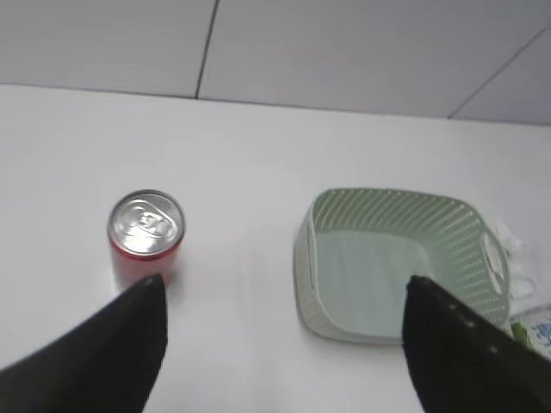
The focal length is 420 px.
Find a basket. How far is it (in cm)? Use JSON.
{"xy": [364, 240], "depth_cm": 54.7}
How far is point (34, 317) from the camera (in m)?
0.417
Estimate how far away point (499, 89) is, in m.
0.681
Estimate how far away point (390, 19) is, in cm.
53.2
